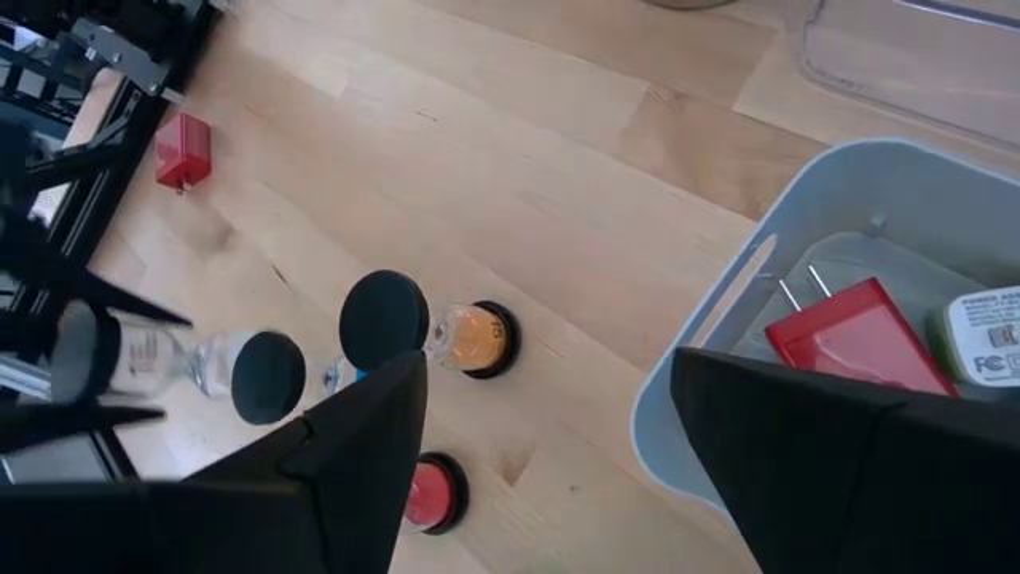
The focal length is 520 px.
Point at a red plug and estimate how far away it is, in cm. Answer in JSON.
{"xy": [182, 136], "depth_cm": 47.6}
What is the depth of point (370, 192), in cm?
38.2
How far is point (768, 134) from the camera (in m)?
0.258
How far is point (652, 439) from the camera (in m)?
0.190
